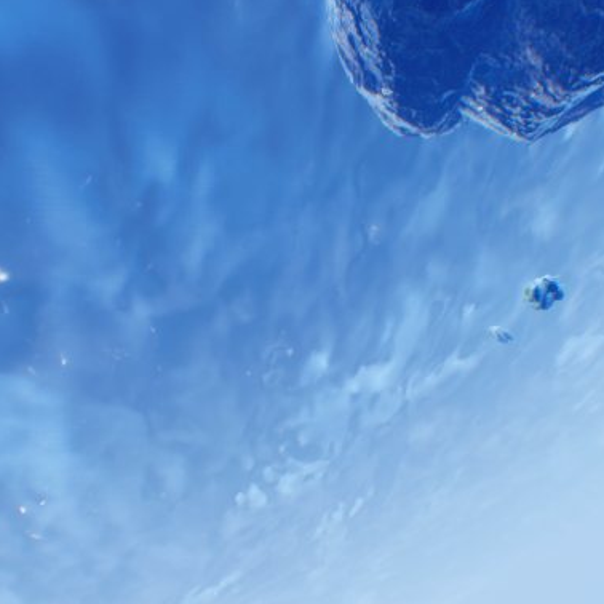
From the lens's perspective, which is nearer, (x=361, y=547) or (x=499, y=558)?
(x=361, y=547)

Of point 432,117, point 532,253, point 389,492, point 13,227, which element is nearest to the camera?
point 432,117

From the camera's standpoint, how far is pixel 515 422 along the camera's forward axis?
27.5 meters

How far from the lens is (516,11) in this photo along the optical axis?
18.9ft

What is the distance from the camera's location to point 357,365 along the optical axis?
16.7m

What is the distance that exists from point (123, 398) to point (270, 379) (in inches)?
166

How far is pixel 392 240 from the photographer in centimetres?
1356

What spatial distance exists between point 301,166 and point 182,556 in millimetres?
16510

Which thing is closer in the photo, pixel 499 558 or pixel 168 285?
pixel 168 285

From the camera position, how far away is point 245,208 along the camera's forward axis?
35.5 feet

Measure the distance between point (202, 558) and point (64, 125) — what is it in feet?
60.3

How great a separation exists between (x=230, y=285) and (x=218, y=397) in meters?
4.01

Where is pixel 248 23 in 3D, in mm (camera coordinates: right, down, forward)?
(-873, -4524, 8590)

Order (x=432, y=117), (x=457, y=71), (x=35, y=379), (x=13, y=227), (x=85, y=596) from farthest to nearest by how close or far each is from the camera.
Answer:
(x=85, y=596) > (x=35, y=379) > (x=13, y=227) > (x=432, y=117) > (x=457, y=71)

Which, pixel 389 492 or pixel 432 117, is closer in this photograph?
pixel 432 117

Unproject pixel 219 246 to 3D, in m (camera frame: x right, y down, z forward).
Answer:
(-1.78, -1.16, 11.16)

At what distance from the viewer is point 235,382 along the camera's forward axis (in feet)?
47.2

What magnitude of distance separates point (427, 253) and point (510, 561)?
196 feet

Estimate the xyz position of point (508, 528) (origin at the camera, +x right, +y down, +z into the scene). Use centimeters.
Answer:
(1901, 2088, 4592)

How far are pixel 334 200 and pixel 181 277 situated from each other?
12.7 ft

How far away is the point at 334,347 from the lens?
609 inches

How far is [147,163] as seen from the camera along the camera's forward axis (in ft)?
30.5

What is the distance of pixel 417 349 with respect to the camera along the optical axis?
17768 mm
